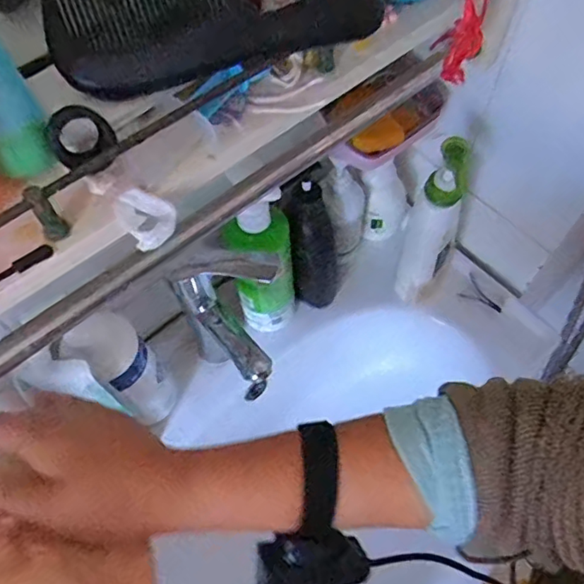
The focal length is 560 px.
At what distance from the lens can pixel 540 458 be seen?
283mm

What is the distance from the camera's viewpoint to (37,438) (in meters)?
0.346

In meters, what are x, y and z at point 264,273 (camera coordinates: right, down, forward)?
(-0.022, -0.015, 0.484)

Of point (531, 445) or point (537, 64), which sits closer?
point (531, 445)

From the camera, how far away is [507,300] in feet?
2.192

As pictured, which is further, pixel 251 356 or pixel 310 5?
pixel 251 356

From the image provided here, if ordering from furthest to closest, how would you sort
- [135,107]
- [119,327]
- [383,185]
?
[383,185] > [119,327] > [135,107]

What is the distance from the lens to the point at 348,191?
611mm

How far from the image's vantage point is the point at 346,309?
0.706 m

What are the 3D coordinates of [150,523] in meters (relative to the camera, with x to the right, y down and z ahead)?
(-0.080, 0.133, 0.326)

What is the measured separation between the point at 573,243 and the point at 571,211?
41.2cm

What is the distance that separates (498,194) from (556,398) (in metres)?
0.371

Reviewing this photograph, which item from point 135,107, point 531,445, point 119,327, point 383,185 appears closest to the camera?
point 531,445

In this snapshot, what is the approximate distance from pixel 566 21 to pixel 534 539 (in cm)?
40.3

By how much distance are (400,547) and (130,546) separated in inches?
6.86

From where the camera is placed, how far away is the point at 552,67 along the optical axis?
49.5cm

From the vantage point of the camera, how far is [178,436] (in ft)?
2.034

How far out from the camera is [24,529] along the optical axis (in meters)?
0.318

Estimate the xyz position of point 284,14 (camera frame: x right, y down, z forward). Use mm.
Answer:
(-4, -168, 349)

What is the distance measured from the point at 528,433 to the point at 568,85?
14.50 inches

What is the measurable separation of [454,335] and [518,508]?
40.2 cm

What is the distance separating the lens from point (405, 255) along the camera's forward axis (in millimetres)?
658

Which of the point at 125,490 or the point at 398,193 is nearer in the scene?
the point at 125,490
